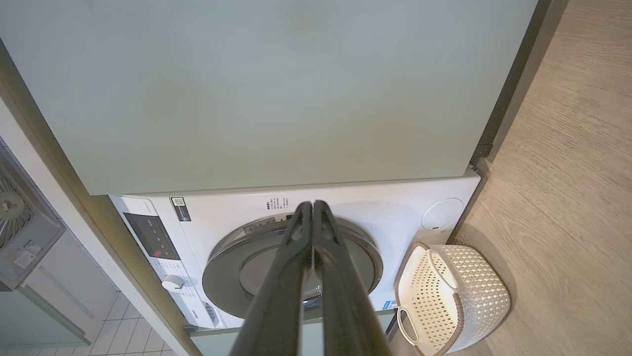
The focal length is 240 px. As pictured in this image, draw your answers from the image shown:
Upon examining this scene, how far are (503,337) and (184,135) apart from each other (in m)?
0.767

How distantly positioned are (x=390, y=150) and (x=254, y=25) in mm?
305

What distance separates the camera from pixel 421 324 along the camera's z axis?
67.0 centimetres

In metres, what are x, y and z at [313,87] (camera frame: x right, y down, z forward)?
(0.000, -0.138, 0.373)

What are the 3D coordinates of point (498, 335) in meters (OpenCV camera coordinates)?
(0.420, 0.359, 0.522)

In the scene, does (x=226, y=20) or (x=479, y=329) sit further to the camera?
(x=479, y=329)

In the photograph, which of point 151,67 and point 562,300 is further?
point 562,300

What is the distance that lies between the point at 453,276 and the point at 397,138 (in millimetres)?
313

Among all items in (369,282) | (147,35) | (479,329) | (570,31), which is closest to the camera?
(147,35)

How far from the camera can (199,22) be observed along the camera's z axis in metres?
0.307

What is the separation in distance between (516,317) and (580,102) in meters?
0.426

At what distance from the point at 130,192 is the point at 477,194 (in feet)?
2.444

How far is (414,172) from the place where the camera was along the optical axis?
1.621 feet

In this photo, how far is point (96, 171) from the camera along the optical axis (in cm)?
40.0

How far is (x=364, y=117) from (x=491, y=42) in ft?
0.756

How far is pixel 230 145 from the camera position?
407 mm

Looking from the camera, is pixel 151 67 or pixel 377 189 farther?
pixel 377 189

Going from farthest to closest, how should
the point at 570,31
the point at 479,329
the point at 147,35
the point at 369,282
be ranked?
1. the point at 369,282
2. the point at 479,329
3. the point at 570,31
4. the point at 147,35

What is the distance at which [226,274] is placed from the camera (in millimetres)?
584

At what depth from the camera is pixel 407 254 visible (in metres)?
0.662

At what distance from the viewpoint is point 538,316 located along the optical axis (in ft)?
1.420

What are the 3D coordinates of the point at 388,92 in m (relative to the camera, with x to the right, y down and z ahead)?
(0.122, -0.138, 0.393)

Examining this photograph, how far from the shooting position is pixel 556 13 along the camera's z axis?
1.242 feet
